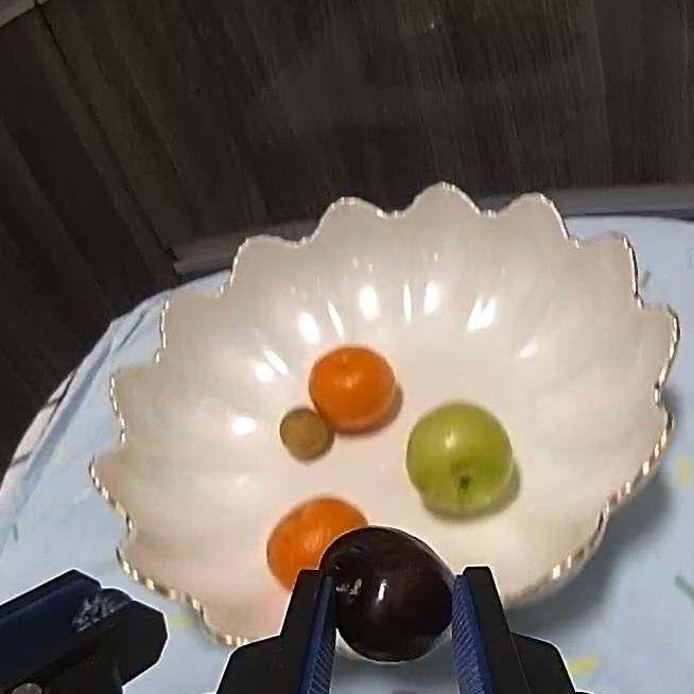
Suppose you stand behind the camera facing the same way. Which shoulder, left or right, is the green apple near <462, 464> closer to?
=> Right.
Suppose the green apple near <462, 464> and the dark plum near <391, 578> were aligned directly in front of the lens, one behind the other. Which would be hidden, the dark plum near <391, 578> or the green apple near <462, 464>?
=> The green apple.
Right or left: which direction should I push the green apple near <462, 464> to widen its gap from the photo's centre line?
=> Right.
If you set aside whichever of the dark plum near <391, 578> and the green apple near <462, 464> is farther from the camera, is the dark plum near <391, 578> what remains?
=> Yes.
